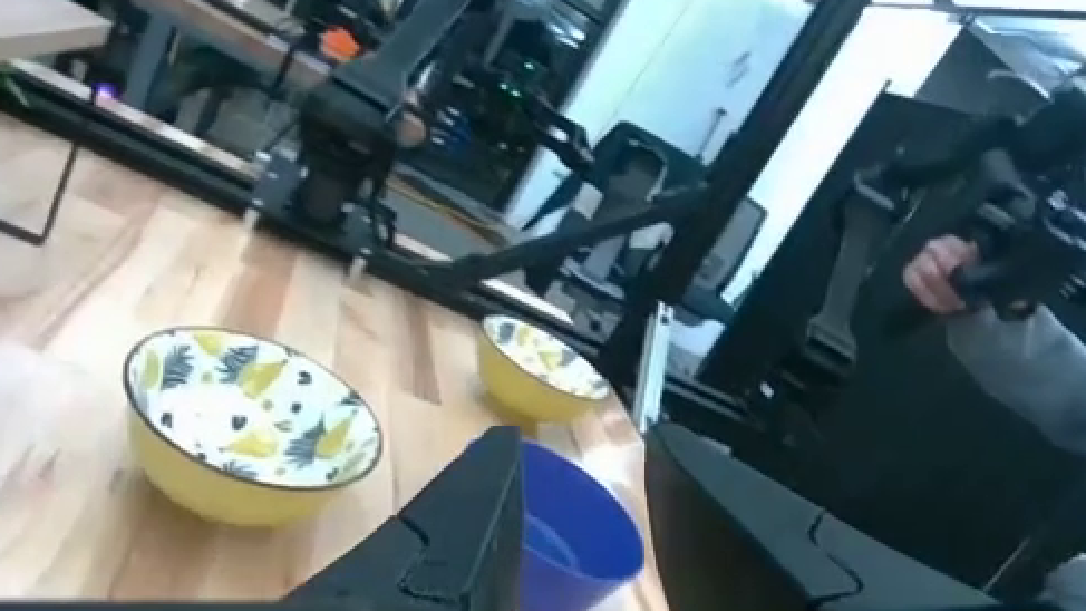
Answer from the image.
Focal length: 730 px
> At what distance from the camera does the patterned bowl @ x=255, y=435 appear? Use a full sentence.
The patterned bowl @ x=255, y=435 has a depth from the camera of 390 millimetres.
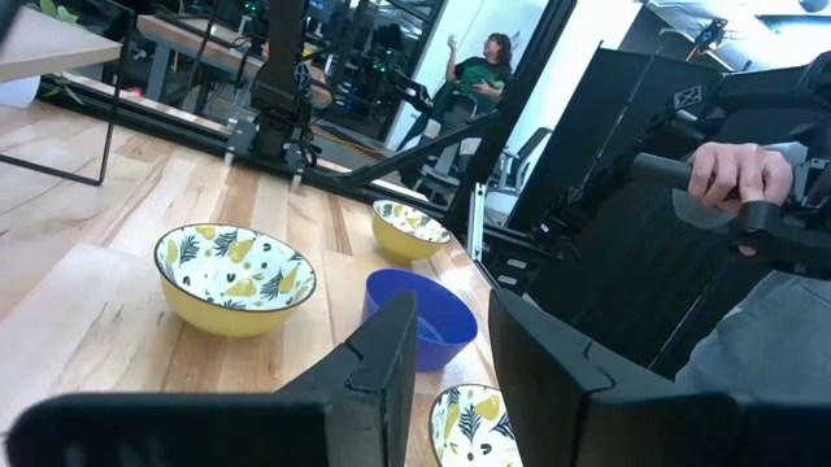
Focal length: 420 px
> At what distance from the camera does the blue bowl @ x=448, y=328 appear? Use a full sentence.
The blue bowl @ x=448, y=328 has a depth from the camera of 461 millimetres.
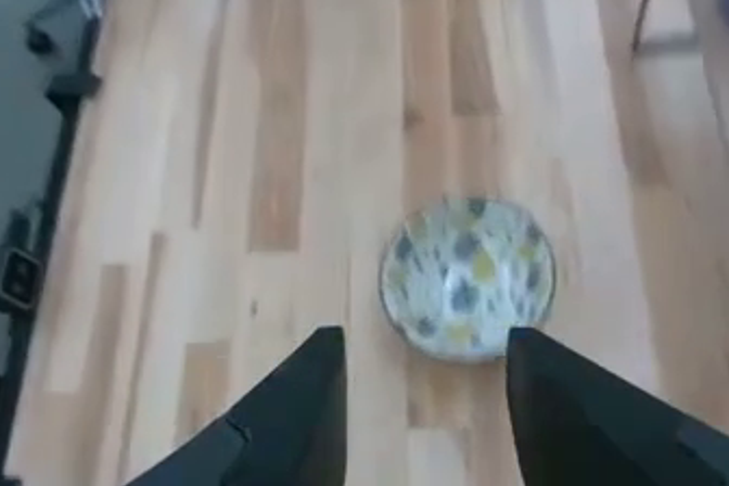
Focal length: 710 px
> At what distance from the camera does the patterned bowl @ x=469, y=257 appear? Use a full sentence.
The patterned bowl @ x=469, y=257 has a depth from the camera of 525 millimetres.
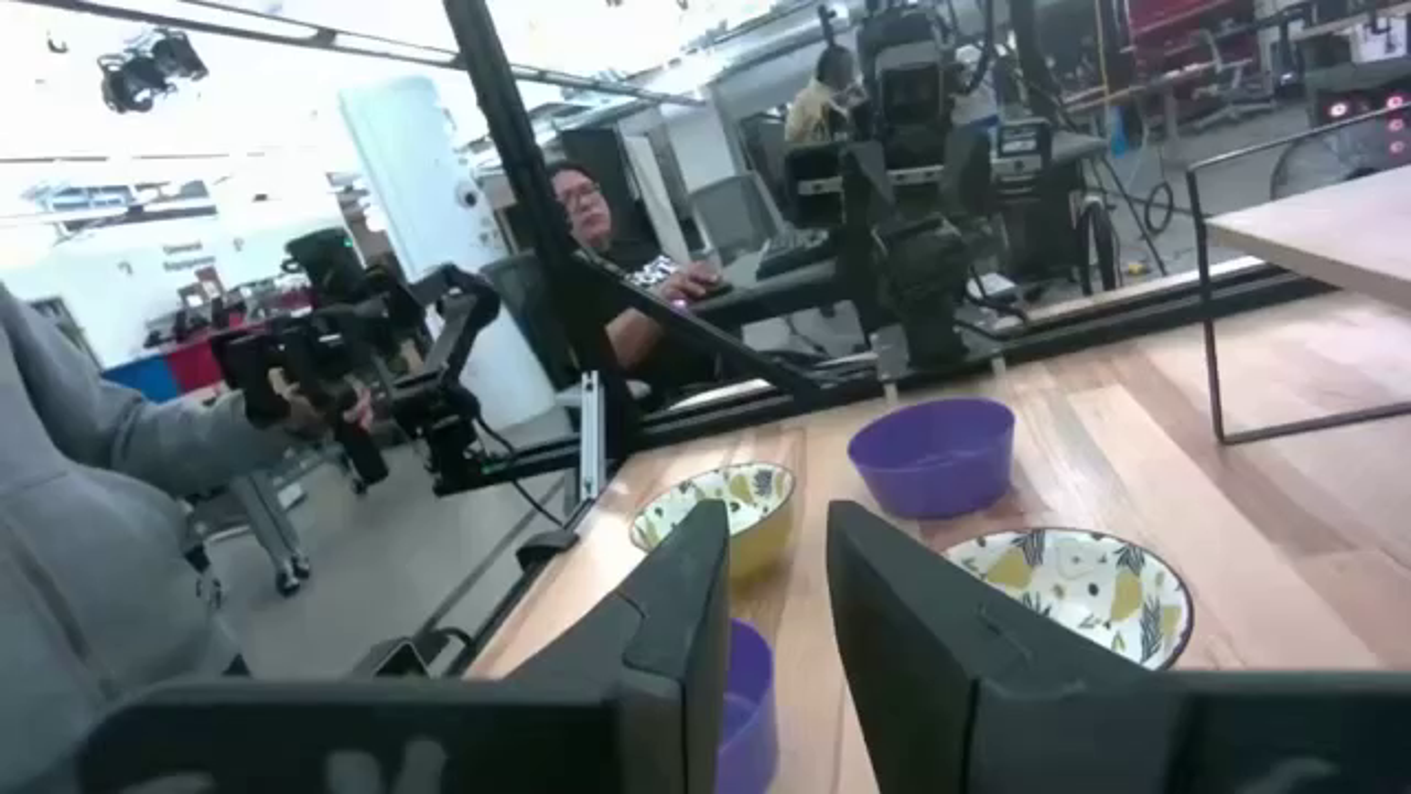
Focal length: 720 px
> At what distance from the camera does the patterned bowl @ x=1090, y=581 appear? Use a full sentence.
The patterned bowl @ x=1090, y=581 has a depth from the camera of 323 millimetres.
